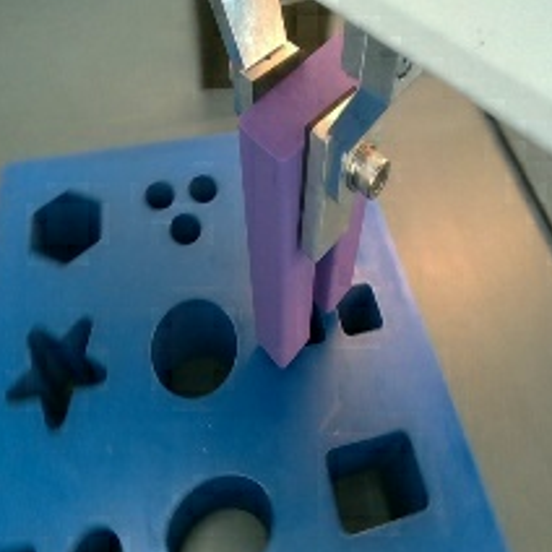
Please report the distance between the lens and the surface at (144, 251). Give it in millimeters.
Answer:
229
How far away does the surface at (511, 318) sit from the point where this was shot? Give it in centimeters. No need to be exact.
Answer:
29
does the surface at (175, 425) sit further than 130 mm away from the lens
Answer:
Yes
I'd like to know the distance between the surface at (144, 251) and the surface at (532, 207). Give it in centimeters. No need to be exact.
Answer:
31
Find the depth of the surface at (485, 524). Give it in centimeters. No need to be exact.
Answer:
18
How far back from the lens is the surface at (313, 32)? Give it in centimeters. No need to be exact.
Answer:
37
